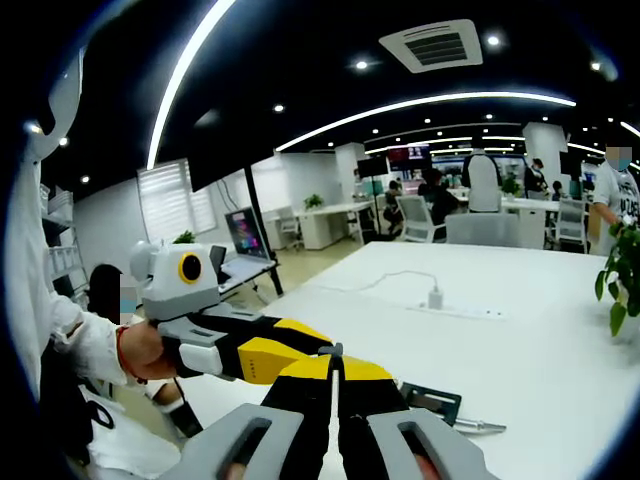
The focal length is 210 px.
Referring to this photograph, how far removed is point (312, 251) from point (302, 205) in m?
1.89

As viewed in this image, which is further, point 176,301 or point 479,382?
point 479,382

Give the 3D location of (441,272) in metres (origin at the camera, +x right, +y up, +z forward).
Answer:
(0.420, -0.065, 0.726)

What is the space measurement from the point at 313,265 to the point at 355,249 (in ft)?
2.95

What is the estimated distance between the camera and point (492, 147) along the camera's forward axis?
418.2 cm

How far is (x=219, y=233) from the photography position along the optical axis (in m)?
4.10

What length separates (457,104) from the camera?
332.5 cm

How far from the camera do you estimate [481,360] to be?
0.31 metres

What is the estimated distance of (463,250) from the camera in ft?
2.89

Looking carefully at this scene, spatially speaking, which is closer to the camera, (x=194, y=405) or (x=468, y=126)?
(x=194, y=405)

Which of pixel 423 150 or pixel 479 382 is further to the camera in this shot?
pixel 423 150

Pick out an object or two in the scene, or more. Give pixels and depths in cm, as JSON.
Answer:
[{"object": "vise", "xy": [432, 403], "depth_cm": 24.4}]

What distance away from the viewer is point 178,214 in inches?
131.85

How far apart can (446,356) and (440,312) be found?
0.544ft

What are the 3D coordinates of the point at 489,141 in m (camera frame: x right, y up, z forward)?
(4.580, 3.282, 4.176)

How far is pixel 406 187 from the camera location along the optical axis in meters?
2.85

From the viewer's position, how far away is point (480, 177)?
1.80 metres

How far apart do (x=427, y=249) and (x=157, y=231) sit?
14.000 feet
